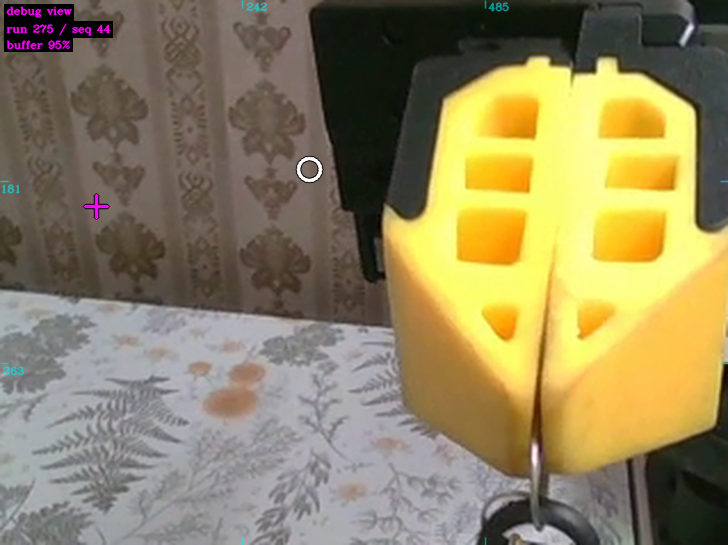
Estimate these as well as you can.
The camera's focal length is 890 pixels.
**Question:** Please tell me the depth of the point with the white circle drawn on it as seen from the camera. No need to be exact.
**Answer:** 82cm

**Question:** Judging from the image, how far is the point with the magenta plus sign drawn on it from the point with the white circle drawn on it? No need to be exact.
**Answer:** 21cm

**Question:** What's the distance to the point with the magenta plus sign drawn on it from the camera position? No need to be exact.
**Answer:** 89cm

